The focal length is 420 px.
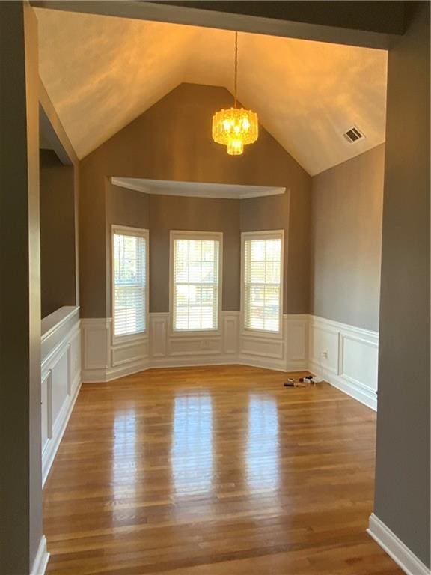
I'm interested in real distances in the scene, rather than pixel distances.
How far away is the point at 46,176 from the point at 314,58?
10.8 feet

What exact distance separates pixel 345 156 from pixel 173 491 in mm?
4383

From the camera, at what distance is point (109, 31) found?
124 inches

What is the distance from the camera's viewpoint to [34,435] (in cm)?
205

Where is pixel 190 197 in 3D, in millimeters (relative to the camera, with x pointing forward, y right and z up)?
(6617, -396, 1424)

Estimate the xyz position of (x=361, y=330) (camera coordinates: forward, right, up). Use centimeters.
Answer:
(503, 176, -52)

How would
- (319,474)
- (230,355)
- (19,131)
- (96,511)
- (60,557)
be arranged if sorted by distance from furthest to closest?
1. (230,355)
2. (319,474)
3. (96,511)
4. (60,557)
5. (19,131)

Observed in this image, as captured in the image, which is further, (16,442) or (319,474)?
(319,474)

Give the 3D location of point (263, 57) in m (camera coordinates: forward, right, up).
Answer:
(4.80, 0.55, 2.64)

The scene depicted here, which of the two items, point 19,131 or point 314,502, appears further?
point 314,502

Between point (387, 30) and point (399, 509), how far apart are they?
100 inches

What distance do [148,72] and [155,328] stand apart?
3.60 meters

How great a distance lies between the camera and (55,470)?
10.6 feet

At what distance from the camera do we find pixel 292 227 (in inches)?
249

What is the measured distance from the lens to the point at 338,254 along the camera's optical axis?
5.60 m

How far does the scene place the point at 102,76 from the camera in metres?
3.70

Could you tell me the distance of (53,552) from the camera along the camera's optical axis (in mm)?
2311

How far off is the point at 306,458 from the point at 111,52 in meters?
3.72

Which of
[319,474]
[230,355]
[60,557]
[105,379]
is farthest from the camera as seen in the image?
[230,355]

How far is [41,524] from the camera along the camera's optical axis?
7.30 ft

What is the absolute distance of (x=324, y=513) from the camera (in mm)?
2697

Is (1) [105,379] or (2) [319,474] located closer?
(2) [319,474]

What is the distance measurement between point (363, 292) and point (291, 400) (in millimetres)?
1559
